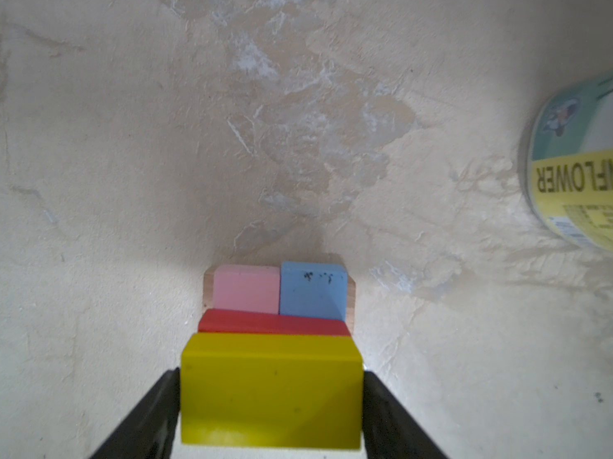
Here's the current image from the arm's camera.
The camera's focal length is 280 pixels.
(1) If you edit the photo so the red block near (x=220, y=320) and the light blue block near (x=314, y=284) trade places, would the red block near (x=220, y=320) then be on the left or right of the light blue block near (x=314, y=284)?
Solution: Right
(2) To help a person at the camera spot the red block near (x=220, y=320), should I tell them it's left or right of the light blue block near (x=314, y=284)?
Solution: Left
